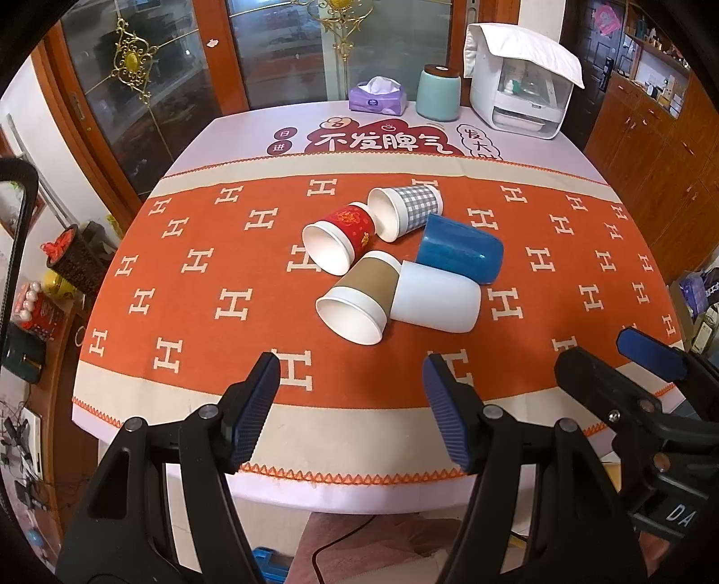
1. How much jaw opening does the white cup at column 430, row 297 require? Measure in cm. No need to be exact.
Probably around 6 cm.
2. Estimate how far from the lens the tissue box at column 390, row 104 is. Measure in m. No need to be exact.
Around 0.58 m.
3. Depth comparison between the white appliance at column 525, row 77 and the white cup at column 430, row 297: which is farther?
The white appliance.
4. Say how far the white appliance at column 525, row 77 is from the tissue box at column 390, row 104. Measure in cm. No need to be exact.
About 37 cm, straight-line.
